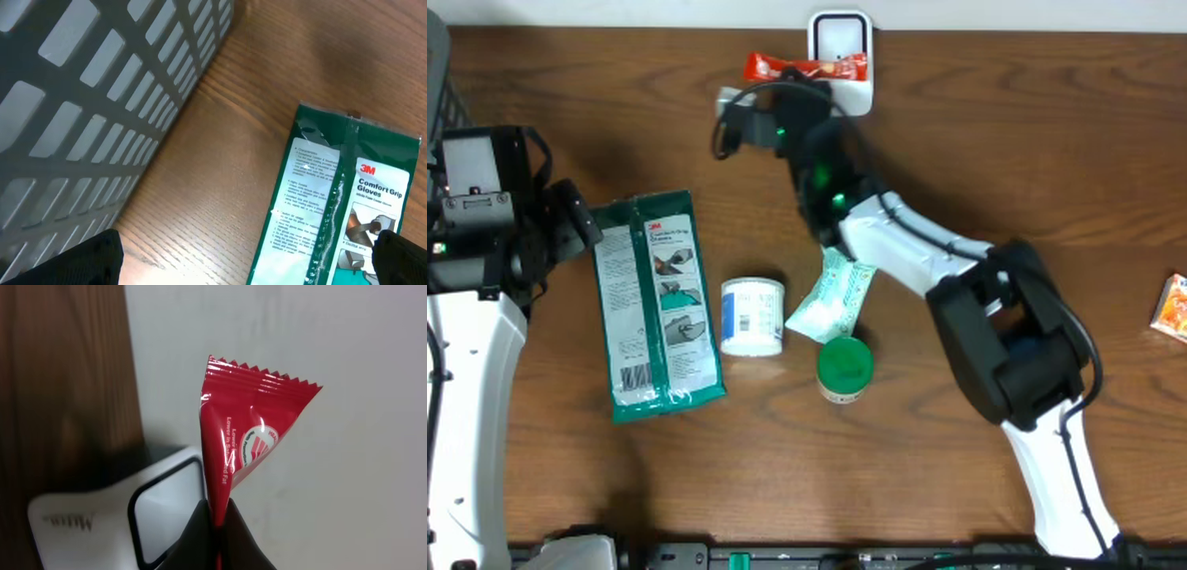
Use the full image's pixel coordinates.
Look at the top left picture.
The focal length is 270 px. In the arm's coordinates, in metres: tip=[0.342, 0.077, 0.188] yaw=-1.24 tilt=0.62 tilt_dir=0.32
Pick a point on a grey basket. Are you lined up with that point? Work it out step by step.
Grey basket: pixel (71, 107)
Going straight down, the gripper lands at: (244, 210)
Offset right in the image ≈ -0.074 m
Offset up in the image ≈ 0.053 m
Image right, in the arm's axes = (cos(yaw), sin(yaw)) = (cos(-1.24), sin(-1.24)) = (0.325, -0.946)
Image up, in the arm's axes = (-sin(yaw), cos(yaw)) = (0.946, 0.325)
Move = offset right × image right + offset up × image up = -0.074 × (0.325, -0.946) + 0.053 × (0.946, 0.325) = (0.026, 0.087) m
Goal = tip + move = (0.342, 0.077) + (0.026, 0.087) = (0.368, 0.164) m
Length of the move = √(0.026² + 0.087²) = 0.091 m
Lined up (within 0.02 m)? 0.091 ≥ 0.02, so no
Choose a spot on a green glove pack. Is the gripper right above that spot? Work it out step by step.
Green glove pack: pixel (343, 206)
Going straight down, the gripper lands at: (244, 210)
Offset right in the image ≈ 0.101 m
Offset up in the image ≈ 0.005 m
Image right, in the arm's axes = (cos(yaw), sin(yaw)) = (cos(-1.24), sin(-1.24)) = (0.325, -0.946)
Image up, in the arm's axes = (-sin(yaw), cos(yaw)) = (0.946, 0.325)
Move = offset right × image right + offset up × image up = 0.101 × (0.325, -0.946) + 0.005 × (0.946, 0.325) = (0.038, -0.094) m
Goal = tip + move = (0.342, 0.077) + (0.038, -0.094) = (0.380, -0.017) m
Length of the move = √(0.038² + (-0.094)²) = 0.101 m
Lined up (within 0.02 m)? 0.101 ≥ 0.02, so no
